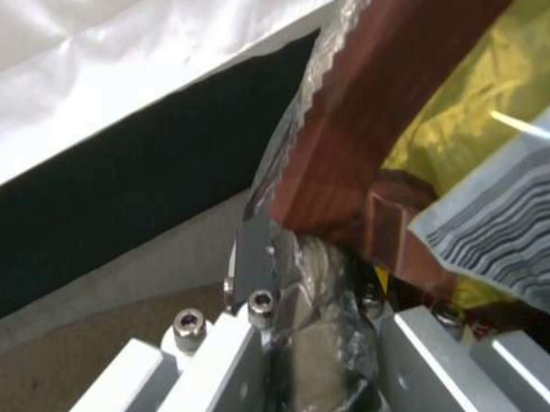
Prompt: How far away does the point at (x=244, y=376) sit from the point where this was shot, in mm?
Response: 87

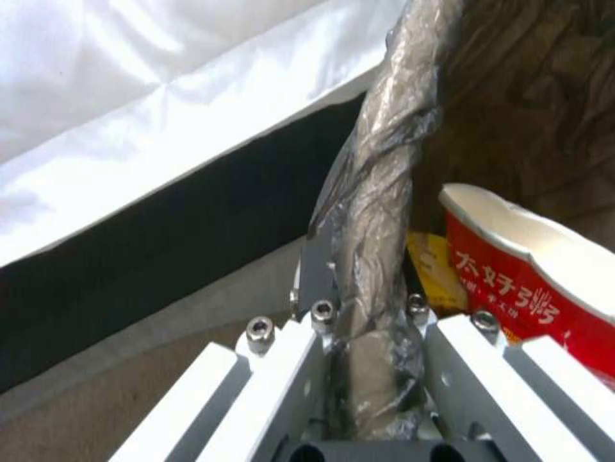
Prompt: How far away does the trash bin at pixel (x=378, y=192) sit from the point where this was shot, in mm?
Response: 102

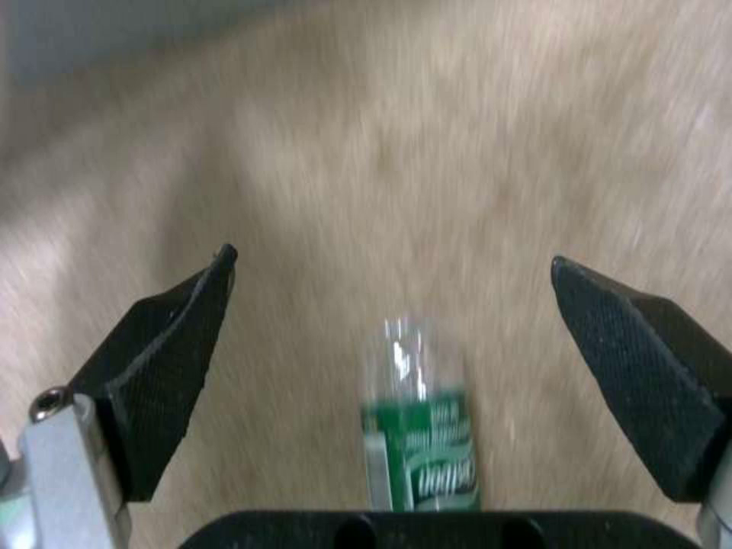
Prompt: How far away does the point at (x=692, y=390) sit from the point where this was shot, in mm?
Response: 71

